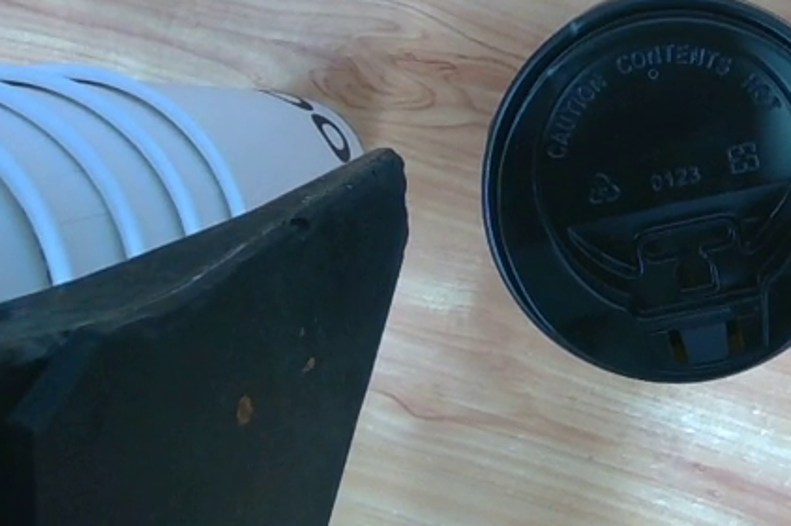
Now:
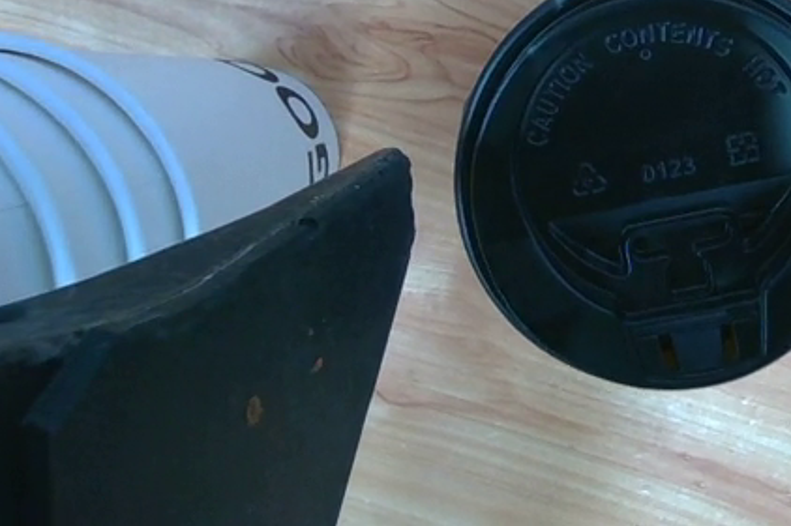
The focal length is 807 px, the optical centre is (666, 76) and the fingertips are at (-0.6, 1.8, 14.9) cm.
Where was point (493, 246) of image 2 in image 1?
[518, 251]
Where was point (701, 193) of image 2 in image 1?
[706, 200]
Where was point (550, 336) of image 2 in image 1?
[570, 333]
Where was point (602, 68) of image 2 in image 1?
[615, 87]
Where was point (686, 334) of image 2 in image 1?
[694, 329]
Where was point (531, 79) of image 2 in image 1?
[550, 98]
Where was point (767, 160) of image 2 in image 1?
[765, 168]
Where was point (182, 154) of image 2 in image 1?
[234, 173]
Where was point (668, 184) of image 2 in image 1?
[675, 191]
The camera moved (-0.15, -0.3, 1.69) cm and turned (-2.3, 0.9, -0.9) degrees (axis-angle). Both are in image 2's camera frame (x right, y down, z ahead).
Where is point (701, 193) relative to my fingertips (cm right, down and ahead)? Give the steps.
Match in image 1: (706, 200)
Lens distortion: small
Corrected for the turn = (706, 200) rotated by (2.3, -0.9, 0.9) degrees = (691, 167)
Shift in y = 167 - 193 = -26 px
Pixels from centre = 167 - 76 = 91 px
Depth = (focal length · move down - pixels from centre · move ahead) / shift = (807 · (-0.3) - 91 · 1.69) / (-26) = (-242.1 - 153.79) / (-26) = -395.89 / (-26) = 15.2 cm
Right of the camera = (x - centre x) · depth / focal length = (701 - 666) · 15.2 / 807 = 0.7 cm
Down from the camera = (y - centre y) · depth / focal length = (193 - 76) · 15.2 / 807 = 2.2 cm
Offset = (right, down, depth) - fingertips = (0.7, 2.2, 15.2) - (-0.6, 1.8, 14.9) = (1.3, 0.4, 0.3) cm
Between the fingers? yes
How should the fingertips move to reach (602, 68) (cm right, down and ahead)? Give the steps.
Match in image 1: (615, 87)
Lens distortion: small
Corrected for the turn = (615, 87) rotated by (2.3, -0.9, 0.9) degrees = (602, 54)
Shift in y = 54 - 68 = -14 px
Pixels from centre = 54 - 76 = -22 px
Depth = (focal length · move down - pixels from centre · move ahead) / shift = (807 · (-0.3) - (-22) · 1.69) / (-14) = (-242.1 - (-37.18)) / (-14) = -204.92 / (-14) = 14.6 cm
Right of the camera = (x - centre x) · depth / focal length = (602 - 666) · 14.6 / 807 = -1.2 cm
Down from the camera = (y - centre y) · depth / focal length = (68 - 76) · 14.6 / 807 = -0.1 cm
Offset = (right, down, depth) - fingertips = (-1.2, -0.1, 14.6) - (-0.6, 1.8, 14.9) = (-0.6, -1.9, -0.3) cm
Between the fingers? maybe
